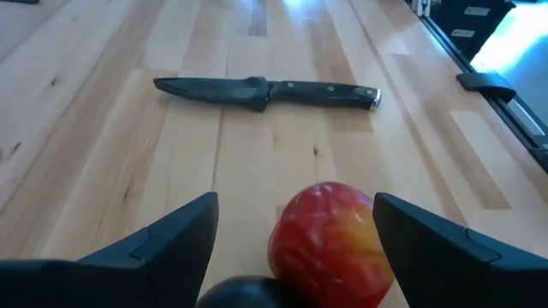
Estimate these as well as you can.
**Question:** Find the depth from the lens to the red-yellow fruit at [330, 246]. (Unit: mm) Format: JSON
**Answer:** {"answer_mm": 113}

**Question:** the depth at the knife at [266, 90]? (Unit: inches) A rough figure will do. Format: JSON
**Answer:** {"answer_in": 9}

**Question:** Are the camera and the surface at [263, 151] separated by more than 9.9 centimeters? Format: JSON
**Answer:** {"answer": true}

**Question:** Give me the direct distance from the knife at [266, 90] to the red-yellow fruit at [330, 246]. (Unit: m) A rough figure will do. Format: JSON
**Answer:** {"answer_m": 0.16}

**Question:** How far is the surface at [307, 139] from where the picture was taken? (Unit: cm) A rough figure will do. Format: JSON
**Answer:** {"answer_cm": 23}

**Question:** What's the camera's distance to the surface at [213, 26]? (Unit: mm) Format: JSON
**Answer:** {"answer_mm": 330}

